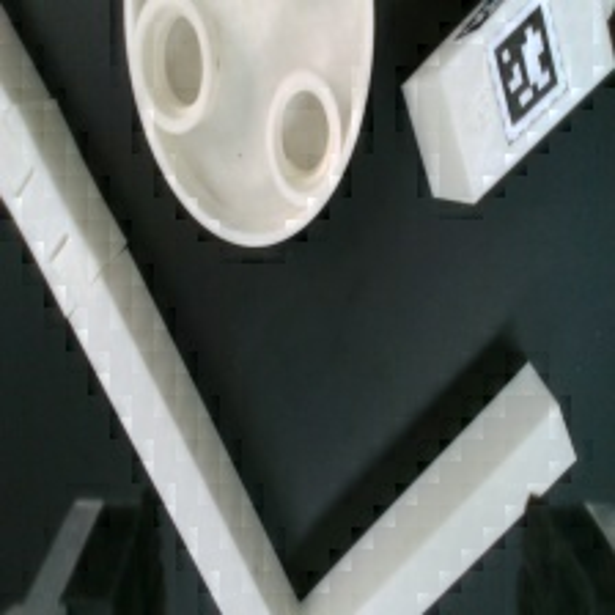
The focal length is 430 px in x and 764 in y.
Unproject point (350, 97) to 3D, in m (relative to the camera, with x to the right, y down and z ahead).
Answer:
(0.017, -0.053, 0.197)

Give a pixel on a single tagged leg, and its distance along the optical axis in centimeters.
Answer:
(509,97), 17.8 centimeters

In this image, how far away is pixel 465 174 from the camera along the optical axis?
18.3 cm

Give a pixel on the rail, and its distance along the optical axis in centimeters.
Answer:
[124,317], 19.9 centimeters

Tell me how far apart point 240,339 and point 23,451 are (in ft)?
0.417

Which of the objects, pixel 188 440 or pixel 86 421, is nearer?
pixel 188 440

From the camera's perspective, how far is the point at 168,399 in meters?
0.208

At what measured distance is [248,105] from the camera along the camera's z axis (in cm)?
20.0

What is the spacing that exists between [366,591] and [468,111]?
0.144m

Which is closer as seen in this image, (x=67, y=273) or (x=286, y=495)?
(x=67, y=273)

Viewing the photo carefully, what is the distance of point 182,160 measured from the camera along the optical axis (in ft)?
0.647

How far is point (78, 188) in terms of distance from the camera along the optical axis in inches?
7.92

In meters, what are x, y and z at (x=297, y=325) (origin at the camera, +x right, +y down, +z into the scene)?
(-0.008, 0.007, 0.231)

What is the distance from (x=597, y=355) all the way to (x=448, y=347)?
0.264ft

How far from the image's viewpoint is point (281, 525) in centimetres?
25.1

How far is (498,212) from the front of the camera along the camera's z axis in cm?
22.2

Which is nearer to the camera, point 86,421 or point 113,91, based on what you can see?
point 113,91

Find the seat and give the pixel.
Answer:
(248,111)

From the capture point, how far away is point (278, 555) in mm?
254

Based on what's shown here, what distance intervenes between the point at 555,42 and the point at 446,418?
0.118m
